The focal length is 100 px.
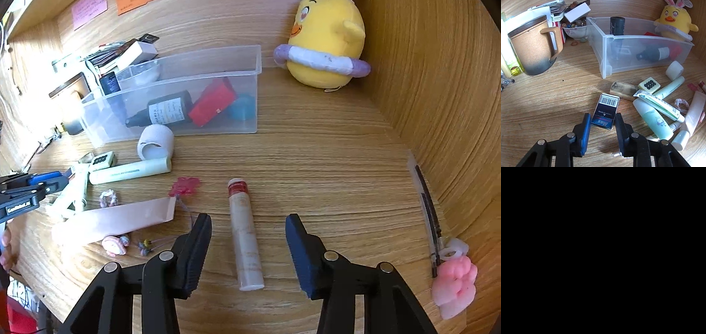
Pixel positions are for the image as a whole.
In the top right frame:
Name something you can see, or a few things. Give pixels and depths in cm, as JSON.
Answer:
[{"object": "domino-like tile", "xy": [649, 85], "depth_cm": 14.5}, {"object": "upright black-capped bottle", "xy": [617, 26], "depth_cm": 15.1}, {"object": "dark blue box", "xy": [606, 111], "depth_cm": 11.8}, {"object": "worn tan block", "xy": [623, 88], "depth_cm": 14.8}]

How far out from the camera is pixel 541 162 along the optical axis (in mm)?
39

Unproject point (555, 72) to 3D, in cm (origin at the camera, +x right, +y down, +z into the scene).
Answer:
(-9.9, -2.5, 19.1)

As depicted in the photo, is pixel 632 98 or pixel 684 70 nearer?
pixel 632 98

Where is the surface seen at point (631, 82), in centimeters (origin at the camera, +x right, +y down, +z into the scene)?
(4.8, -0.1, 17.1)

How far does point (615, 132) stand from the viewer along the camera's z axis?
0.114 metres

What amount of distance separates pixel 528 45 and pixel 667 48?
0.263 meters

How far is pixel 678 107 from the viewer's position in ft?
0.410

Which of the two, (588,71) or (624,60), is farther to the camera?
(588,71)

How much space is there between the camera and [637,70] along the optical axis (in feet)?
0.630

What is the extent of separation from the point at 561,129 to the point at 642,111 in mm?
108

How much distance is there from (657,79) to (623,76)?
2.79 inches

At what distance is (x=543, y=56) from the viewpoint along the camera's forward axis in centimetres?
16.5

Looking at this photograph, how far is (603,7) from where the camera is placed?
0.961 ft

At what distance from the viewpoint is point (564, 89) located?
160mm

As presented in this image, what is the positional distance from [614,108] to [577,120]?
0.170ft

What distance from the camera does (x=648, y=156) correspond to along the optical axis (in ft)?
0.154

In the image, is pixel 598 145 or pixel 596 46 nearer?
pixel 598 145
